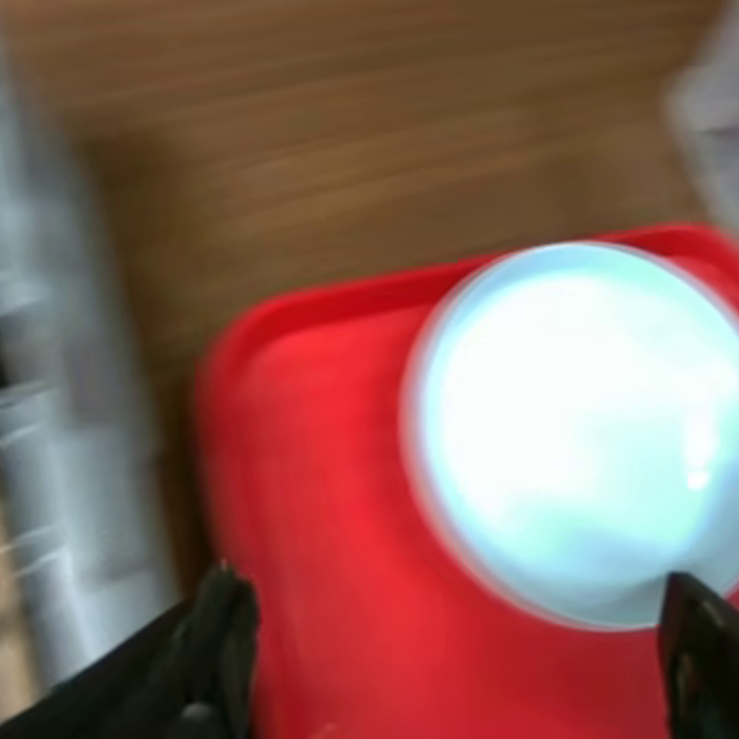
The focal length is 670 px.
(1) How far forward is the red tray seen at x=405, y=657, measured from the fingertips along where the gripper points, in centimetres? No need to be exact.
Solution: 13
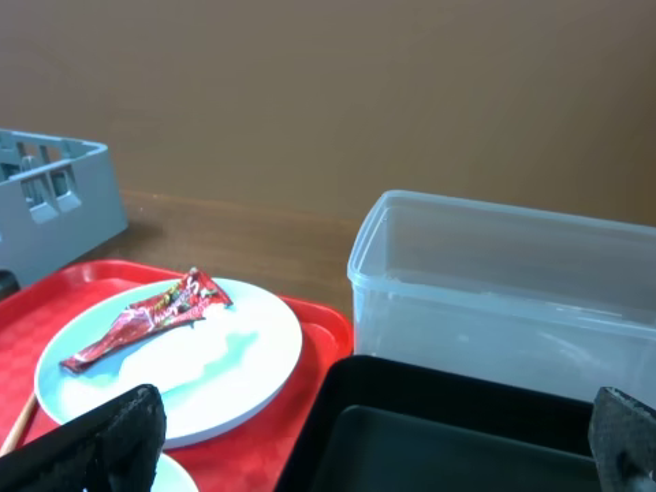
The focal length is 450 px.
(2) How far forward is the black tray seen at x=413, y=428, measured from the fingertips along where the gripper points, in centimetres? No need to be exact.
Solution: 16
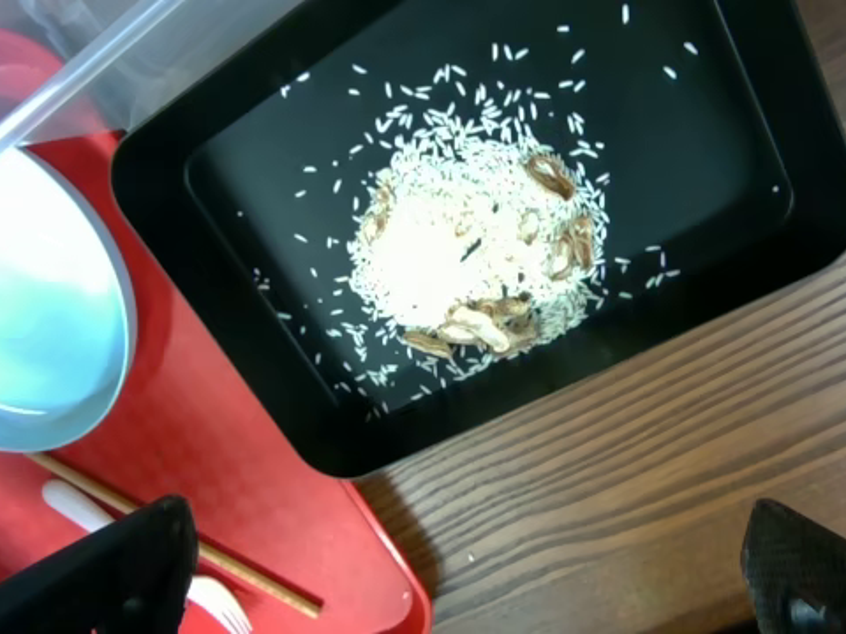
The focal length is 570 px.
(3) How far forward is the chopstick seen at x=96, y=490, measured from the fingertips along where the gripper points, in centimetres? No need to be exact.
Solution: 20
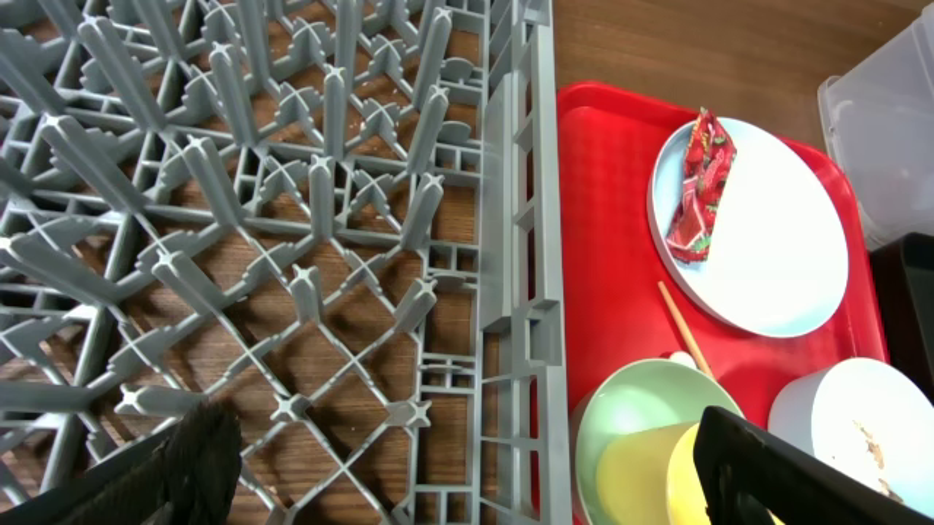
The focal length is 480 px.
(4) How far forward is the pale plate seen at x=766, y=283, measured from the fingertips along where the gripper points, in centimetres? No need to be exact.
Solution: 26
